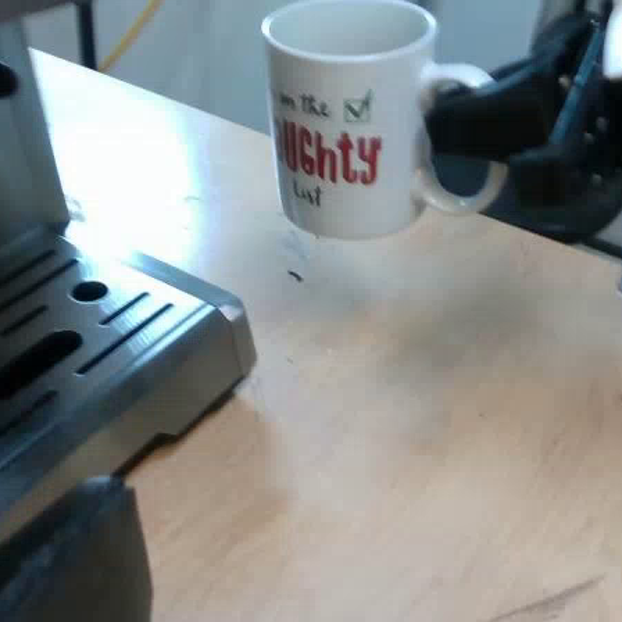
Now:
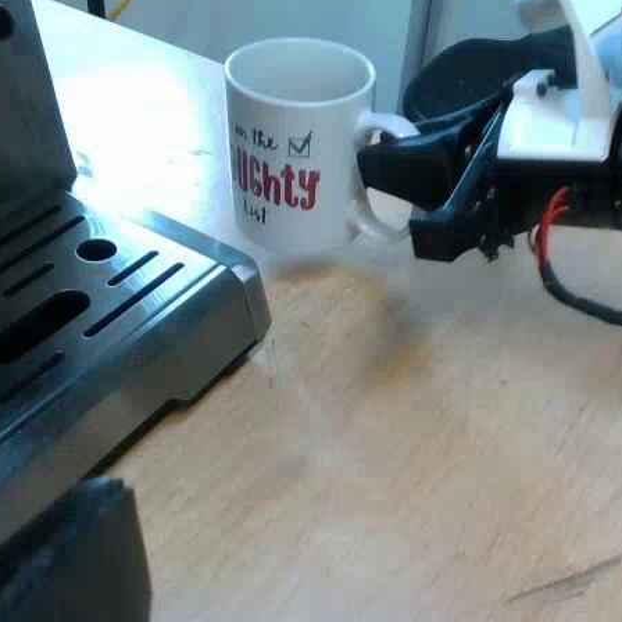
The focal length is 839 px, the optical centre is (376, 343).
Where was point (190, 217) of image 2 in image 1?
[180, 259]
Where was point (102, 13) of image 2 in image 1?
[94, 64]
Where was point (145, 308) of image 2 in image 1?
[135, 346]
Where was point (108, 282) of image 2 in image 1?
[100, 322]
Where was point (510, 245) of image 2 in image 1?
moved
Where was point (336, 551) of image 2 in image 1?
[318, 579]
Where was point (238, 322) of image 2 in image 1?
[224, 360]
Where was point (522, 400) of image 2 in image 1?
[499, 432]
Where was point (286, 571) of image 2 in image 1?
[270, 598]
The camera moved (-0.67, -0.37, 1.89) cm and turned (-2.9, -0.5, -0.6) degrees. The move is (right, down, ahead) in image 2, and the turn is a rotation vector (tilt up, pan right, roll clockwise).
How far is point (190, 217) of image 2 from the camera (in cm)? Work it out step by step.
Same point in image 1: (180, 259)
Lens distortion: small
With the camera's turn undone = (180, 259) rotated by (2.9, 0.5, 0.6) degrees = (188, 214)
Parallax in y = 214 - 217 = -3 px, too small to triangulate
Estimated depth ≈ 54.3 cm
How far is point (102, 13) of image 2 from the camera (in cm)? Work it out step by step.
Same point in image 1: (94, 64)
Lens distortion: small
With the camera's turn undone = (94, 64) rotated by (2.9, 0.5, 0.6) degrees = (100, 14)
Parallax in x = 100 - 102 = -2 px, too small to triangulate
Estimated depth ≈ 119.0 cm
